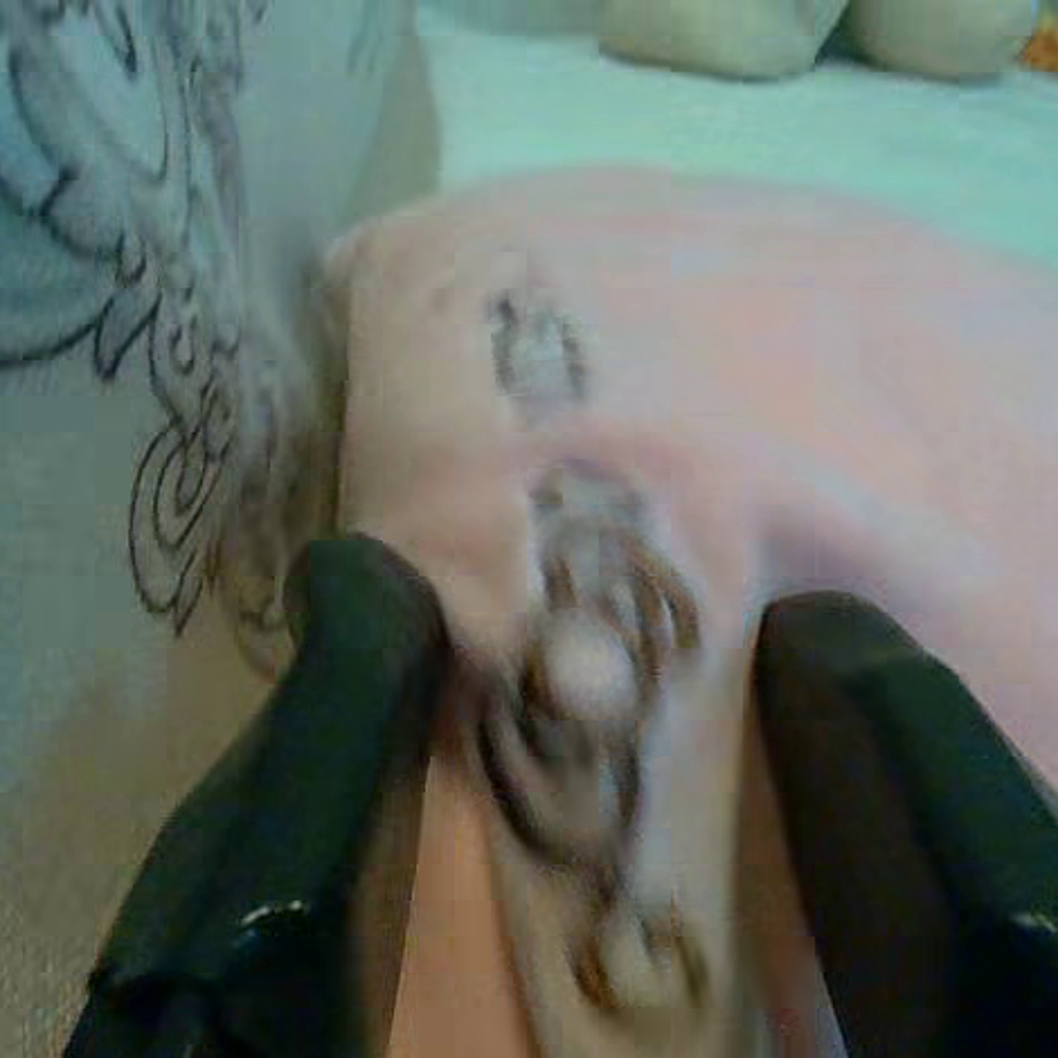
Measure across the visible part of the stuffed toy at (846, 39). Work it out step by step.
Real size ≈ 42.5 cm
Opposite edges: (602, 39), (1027, 39)
Size in pixels = 1027 - 602 = 425 px
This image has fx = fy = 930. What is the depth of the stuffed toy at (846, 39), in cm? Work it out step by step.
Depth = focal length · real size / size in pixels = 930 · 42.5 / 425 = 93.0 cm
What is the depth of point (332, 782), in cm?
6.4
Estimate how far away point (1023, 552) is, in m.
0.111
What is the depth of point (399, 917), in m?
0.073
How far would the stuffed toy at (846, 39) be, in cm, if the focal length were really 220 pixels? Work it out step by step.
Depth = focal length · real size / size in pixels = 220 · 42.5 / 425 = 22.0 cm
